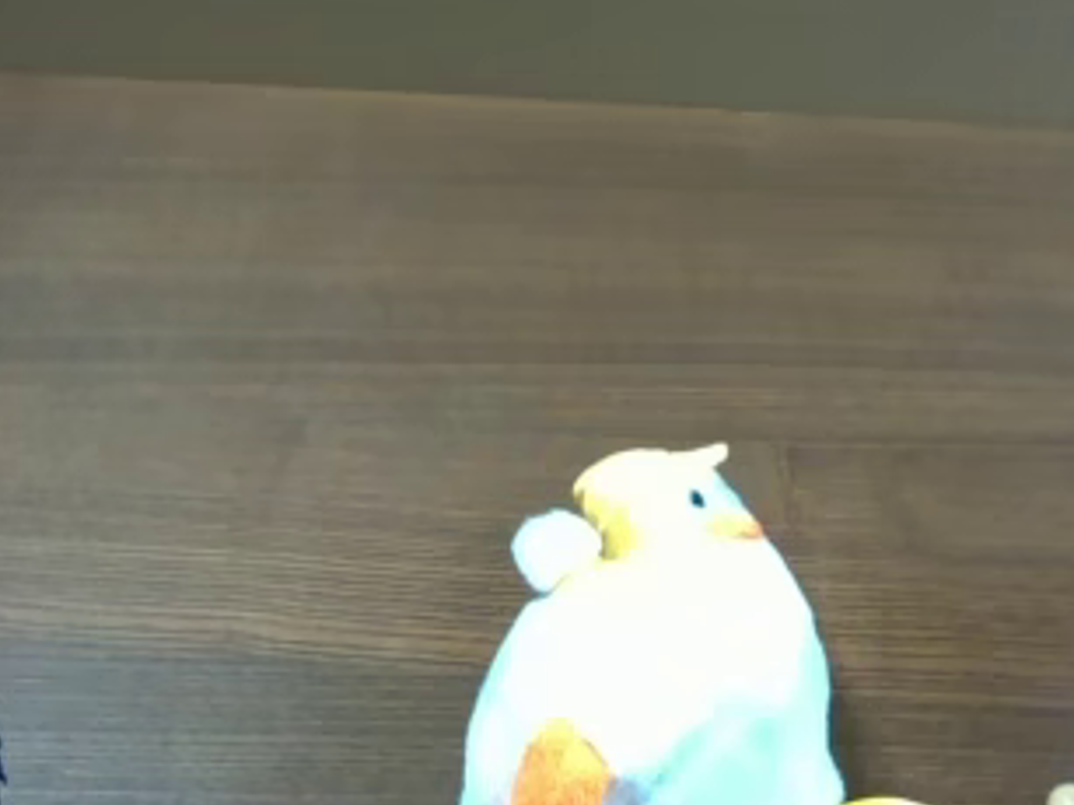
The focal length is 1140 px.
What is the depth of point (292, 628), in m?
0.318
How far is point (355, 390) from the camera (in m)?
0.409
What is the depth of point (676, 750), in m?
0.214
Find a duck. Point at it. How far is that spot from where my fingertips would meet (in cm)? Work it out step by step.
Where the fingertips would meet: at (537, 744), depth ≈ 9.5 cm
Duck: at (652, 782), depth ≈ 21.3 cm
Forward = object depth - fingertip depth = 21.3 - 9.5 = 11.8 cm
Right of the fingertips ≈ 2.0 cm
Down from the fingertips ≈ 4.9 cm
Distance = sqrt(forward^2 + right^2 + down^2) = sqrt(11.8^2 + 2.0^2 + 4.9^2) = 12.9 cm
